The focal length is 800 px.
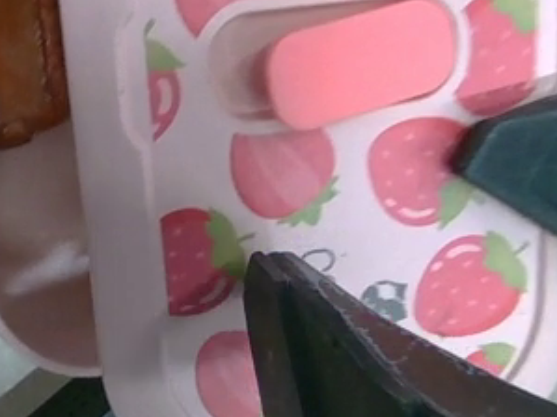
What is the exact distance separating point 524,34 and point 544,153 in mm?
22

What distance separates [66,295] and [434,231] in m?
0.112

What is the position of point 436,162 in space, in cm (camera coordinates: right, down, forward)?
(2.9, -0.9, 16.1)

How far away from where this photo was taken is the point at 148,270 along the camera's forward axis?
0.149m

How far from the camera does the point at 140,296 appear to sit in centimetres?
15.0

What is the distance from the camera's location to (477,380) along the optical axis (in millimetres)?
100

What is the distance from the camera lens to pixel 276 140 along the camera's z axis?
149mm

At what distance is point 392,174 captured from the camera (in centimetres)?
15.9

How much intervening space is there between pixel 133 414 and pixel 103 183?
0.047 metres

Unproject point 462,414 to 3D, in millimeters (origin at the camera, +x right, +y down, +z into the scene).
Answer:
(18, 21, 89)

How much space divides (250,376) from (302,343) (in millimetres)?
34

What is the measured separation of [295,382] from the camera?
0.138 metres

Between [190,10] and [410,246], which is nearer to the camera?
[190,10]

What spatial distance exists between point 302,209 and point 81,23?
5.4 centimetres

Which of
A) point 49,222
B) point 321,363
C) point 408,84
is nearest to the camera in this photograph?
point 321,363

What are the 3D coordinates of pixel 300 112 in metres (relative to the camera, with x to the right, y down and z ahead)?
(0.003, -0.017, 0.142)

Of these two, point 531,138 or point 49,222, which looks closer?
point 531,138

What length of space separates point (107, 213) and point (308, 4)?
5.2 cm

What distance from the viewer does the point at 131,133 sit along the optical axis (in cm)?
14.0

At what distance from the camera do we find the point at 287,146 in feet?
0.491

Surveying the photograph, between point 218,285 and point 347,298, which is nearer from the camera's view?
point 347,298

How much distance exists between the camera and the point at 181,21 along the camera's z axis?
0.448ft

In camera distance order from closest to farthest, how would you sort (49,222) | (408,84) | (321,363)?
(321,363) < (408,84) < (49,222)
